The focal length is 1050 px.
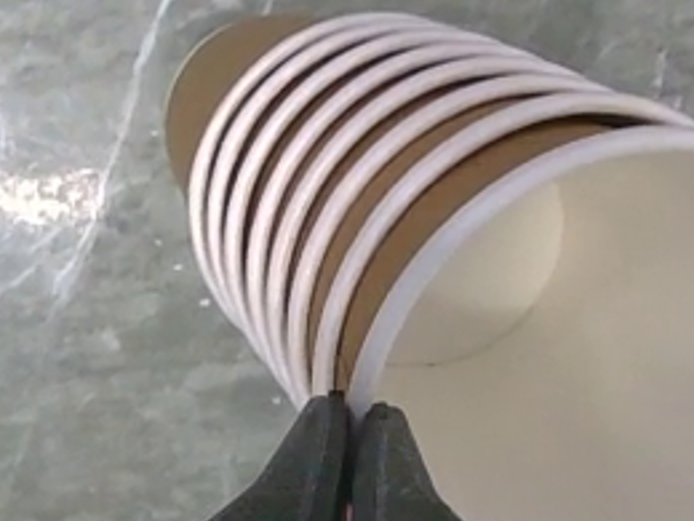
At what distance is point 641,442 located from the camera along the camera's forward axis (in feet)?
0.646

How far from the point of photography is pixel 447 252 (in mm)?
136

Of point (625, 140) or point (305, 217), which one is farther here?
point (305, 217)

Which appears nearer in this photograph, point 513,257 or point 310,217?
point 310,217

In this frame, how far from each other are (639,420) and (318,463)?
104 mm

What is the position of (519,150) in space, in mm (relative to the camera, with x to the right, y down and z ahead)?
(24, -15, 147)

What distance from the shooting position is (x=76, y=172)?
13.31 inches

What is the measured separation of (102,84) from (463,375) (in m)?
0.164

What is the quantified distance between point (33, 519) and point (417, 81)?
25.6 cm

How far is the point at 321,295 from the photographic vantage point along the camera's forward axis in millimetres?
169

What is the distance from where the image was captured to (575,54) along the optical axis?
34.5 centimetres

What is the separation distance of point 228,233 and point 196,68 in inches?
4.08

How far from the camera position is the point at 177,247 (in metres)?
0.350

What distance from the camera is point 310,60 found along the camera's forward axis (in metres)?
0.238

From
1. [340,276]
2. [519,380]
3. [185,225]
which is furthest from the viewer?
[185,225]

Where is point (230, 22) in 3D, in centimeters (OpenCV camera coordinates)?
(-3.6, -7.3, 32.9)

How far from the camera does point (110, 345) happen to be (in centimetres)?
35.8

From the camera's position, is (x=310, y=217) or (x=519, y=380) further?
(x=519, y=380)

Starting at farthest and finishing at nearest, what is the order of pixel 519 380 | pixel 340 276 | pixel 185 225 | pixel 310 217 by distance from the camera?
pixel 185 225 > pixel 519 380 > pixel 310 217 > pixel 340 276

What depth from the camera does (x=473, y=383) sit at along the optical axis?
0.741ft

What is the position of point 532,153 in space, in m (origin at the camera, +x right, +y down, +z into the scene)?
(0.025, -0.015, 0.142)

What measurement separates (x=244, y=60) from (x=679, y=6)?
0.158 meters

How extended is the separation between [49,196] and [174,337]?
6.2 centimetres
